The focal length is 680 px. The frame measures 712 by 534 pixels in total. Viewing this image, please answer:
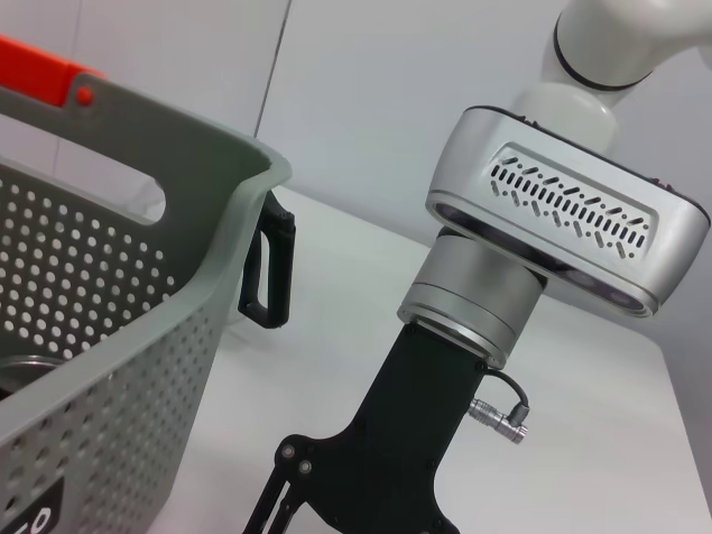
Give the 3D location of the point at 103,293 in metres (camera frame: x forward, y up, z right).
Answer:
(0.371, -0.014, -0.137)

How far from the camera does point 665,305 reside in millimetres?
882

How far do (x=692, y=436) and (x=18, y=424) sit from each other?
952 millimetres

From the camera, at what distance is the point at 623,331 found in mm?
859

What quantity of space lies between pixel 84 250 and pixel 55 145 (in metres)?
0.239

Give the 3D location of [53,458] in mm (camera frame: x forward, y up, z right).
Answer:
(197, -55, -87)

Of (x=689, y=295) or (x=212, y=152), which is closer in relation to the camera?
(x=212, y=152)

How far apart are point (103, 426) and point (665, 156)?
77.6cm

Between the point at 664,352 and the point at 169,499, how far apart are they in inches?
28.76

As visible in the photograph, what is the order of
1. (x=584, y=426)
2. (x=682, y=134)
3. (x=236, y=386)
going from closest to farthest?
1. (x=236, y=386)
2. (x=584, y=426)
3. (x=682, y=134)

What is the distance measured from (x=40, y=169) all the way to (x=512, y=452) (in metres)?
0.437

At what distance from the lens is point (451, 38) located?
0.842m

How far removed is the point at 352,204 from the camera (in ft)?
3.090

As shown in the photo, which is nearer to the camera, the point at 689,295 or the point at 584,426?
the point at 584,426

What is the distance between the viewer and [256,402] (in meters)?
0.475

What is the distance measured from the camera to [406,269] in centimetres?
80.6

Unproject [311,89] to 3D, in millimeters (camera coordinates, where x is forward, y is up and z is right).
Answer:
(904, 235, -59)

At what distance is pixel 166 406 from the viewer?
11.06 inches

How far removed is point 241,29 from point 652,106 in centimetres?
48.8

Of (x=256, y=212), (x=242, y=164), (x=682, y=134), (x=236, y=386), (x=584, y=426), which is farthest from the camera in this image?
(x=682, y=134)

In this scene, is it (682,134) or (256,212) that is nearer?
(256,212)

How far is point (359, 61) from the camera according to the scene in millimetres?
877

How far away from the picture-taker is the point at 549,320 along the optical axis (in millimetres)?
812
